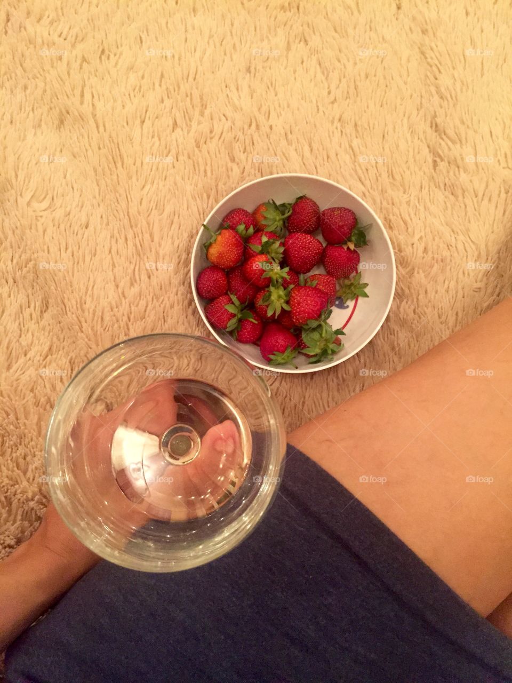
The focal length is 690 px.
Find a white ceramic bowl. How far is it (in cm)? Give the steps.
Location: (370, 263)
Edge pixels: (239, 188), (377, 331)
Apparent size = √((377 - 239)² + (331 - 188)²) = 199 px
Real size ≈ 14.7 cm
Distance from the camera = focal length × real size / apparent size = 690 × 14.7 / 199 = 51.0 cm
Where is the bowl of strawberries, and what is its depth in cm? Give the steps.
Location: (293, 272)
Edge pixels: (194, 247), (391, 299)
Apparent size = √((391 - 194)² + (299 - 247)²) = 204 px
Real size ≈ 14.9 cm
Distance from the camera = focal length × real size / apparent size = 690 × 14.9 / 204 = 50.4 cm
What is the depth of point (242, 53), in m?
0.54
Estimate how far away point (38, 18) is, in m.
0.54
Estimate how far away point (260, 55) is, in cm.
53.9
